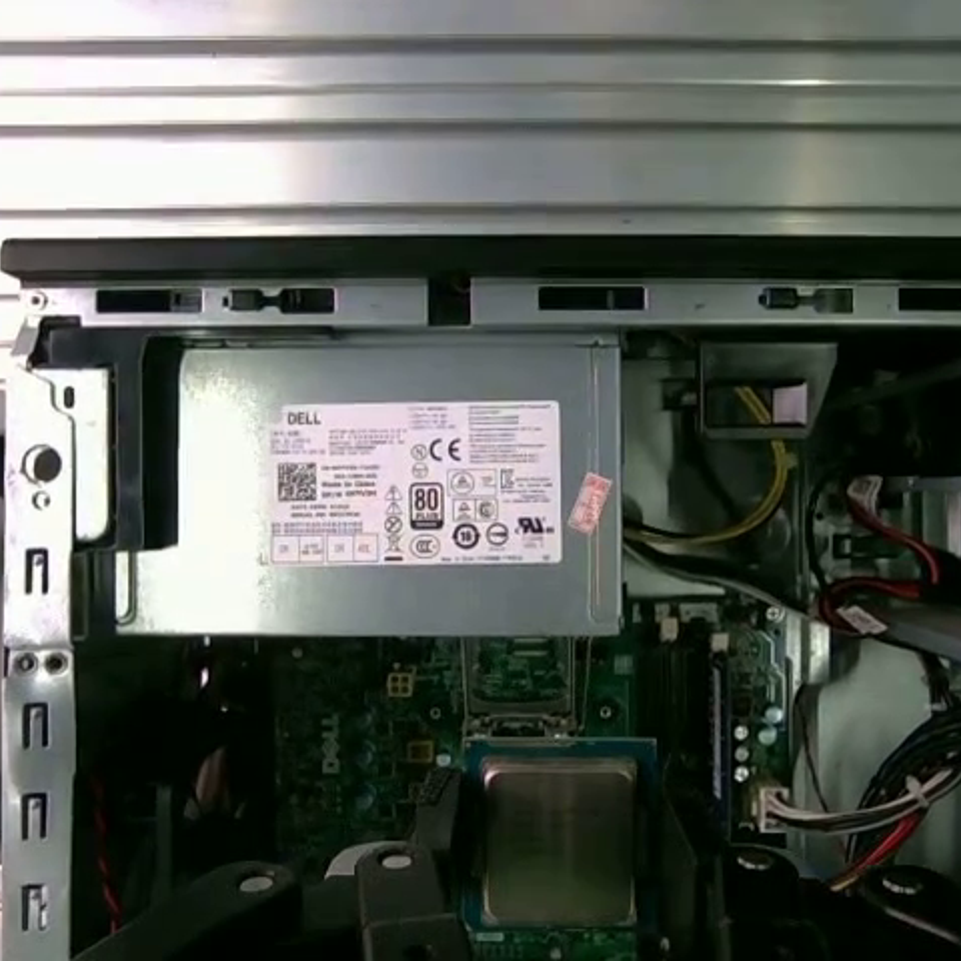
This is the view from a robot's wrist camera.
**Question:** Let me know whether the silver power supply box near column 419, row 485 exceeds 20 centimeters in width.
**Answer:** Nope.

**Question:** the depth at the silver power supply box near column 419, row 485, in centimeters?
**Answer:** Roughly 20.9 centimeters from the viewpoint.

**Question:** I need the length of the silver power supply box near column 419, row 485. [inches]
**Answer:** It measures roughly 4.6 inches.

